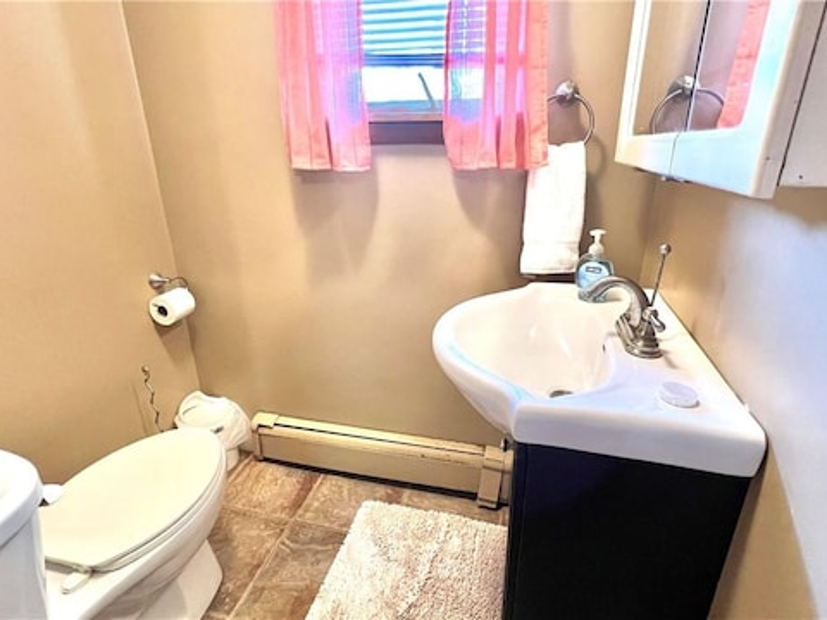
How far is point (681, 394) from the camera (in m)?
0.725
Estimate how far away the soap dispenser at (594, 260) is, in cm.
114.5
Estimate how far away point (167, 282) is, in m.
1.527
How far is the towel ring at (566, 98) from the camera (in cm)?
118.0
